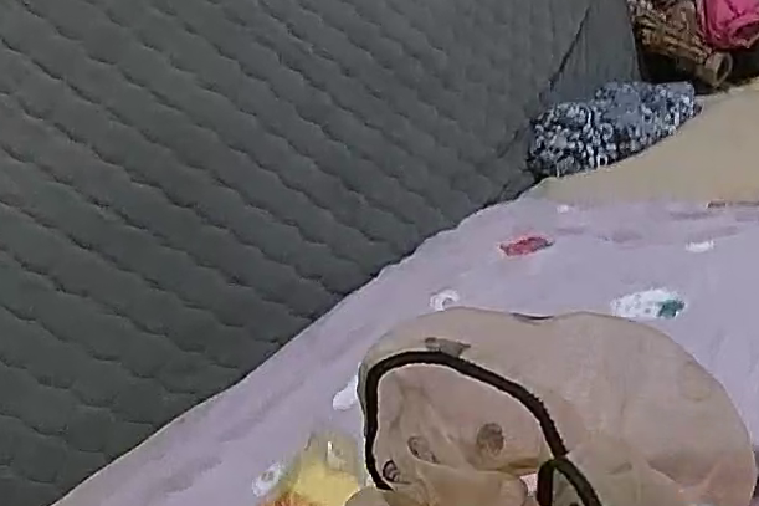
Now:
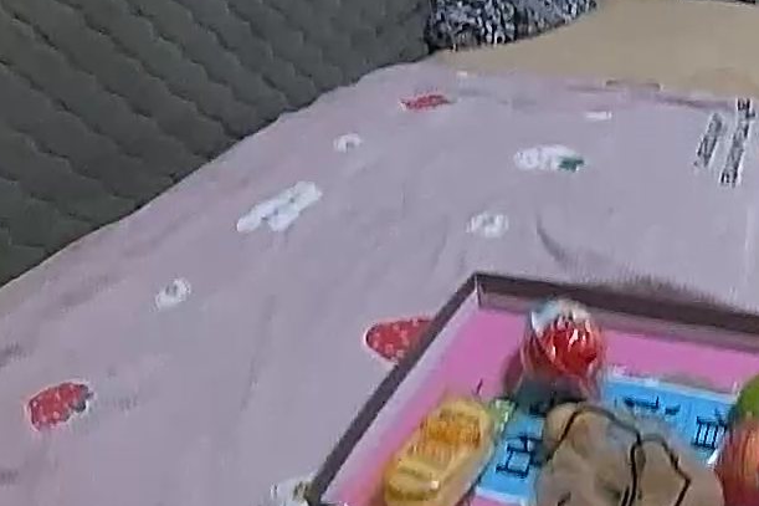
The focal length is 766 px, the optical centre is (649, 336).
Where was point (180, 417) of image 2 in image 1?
out of view
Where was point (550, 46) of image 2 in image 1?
[654, 164]
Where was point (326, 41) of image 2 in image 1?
[422, 185]
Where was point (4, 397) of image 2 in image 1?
out of view
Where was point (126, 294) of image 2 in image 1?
[224, 479]
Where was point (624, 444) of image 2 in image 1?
out of view
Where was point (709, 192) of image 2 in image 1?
out of view
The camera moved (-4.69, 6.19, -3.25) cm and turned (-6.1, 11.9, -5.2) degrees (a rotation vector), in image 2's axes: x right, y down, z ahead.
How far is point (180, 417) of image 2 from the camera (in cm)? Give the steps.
Same point in image 1: out of view, so can't triangulate
Estimated depth ≈ 42.7 cm
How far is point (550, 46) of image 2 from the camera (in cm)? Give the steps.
Same point in image 1: (654, 164)
Lens distortion: too large to triangulate
Estimated depth ≈ 122.6 cm
